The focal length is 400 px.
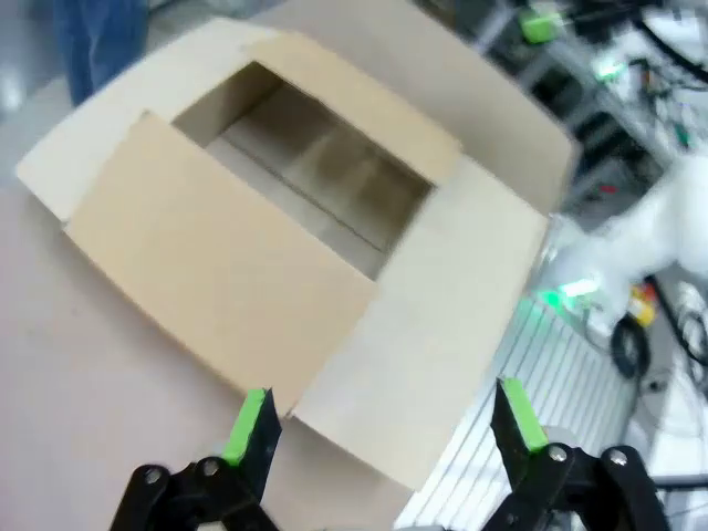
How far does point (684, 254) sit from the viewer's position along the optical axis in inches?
18.93

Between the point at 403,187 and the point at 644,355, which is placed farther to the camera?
the point at 644,355

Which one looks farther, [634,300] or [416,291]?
[634,300]

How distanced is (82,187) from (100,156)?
0.04 metres

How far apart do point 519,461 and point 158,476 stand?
10.1 centimetres

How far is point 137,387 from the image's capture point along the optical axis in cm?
34.9

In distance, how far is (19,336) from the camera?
1.036ft

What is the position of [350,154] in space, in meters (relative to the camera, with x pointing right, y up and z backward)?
(-0.005, 0.156, -0.518)

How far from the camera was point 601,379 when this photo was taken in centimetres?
72.8

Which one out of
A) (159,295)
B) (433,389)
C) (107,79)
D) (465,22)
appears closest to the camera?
(159,295)

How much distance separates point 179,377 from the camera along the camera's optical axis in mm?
367

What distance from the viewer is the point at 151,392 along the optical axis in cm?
35.3

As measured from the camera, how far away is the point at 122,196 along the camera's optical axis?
0.916ft

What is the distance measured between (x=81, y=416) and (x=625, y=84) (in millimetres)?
1925

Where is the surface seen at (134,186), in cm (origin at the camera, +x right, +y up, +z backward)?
(-17.3, 6.7, -28.0)

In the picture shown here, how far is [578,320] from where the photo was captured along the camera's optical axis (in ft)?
2.44

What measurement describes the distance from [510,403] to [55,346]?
418 mm

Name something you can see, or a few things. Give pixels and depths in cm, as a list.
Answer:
- box (221, 266): 28.4 cm
